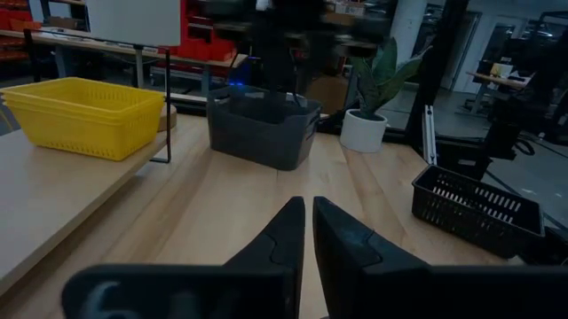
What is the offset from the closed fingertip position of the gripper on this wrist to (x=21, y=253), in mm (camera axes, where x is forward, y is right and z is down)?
(117, -221, 54)

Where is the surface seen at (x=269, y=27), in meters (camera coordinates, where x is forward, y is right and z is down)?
(0.295, -0.018, -0.140)

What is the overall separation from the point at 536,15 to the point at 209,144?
4432 millimetres

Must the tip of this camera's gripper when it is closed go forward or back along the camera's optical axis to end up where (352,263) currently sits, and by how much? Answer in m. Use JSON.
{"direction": "back", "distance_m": 0.045}

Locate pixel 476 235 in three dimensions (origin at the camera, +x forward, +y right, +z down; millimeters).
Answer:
(388, 258, 100)

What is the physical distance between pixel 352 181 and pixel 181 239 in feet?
1.029

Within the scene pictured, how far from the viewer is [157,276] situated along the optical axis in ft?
0.112

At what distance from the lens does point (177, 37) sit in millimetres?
549

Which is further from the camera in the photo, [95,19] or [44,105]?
[95,19]

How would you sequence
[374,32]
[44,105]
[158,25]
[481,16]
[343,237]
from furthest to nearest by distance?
[481,16] → [158,25] → [44,105] → [374,32] → [343,237]

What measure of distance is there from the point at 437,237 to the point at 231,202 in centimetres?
29.4

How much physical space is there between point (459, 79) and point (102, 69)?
14.982 feet

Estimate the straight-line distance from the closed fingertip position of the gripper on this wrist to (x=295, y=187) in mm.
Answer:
362

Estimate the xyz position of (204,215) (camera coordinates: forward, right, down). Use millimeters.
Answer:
(370, -105, 69)

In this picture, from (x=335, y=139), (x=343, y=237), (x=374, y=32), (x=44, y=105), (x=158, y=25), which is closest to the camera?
(x=343, y=237)

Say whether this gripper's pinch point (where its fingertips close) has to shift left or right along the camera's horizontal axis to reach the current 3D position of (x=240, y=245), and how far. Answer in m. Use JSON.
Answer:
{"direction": "left", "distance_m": 0.063}

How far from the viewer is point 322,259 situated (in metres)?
0.090

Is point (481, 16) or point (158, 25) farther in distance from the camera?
point (481, 16)

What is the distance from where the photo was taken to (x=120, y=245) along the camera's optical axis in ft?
0.997

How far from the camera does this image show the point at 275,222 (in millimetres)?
81

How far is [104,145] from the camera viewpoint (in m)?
0.367

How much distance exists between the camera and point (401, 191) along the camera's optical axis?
512mm

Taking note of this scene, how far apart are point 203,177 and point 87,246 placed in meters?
0.189

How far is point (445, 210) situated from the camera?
1.327 feet

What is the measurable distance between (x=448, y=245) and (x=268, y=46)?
34.6 centimetres

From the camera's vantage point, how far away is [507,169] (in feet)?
9.184

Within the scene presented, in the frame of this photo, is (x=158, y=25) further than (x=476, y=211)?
Yes
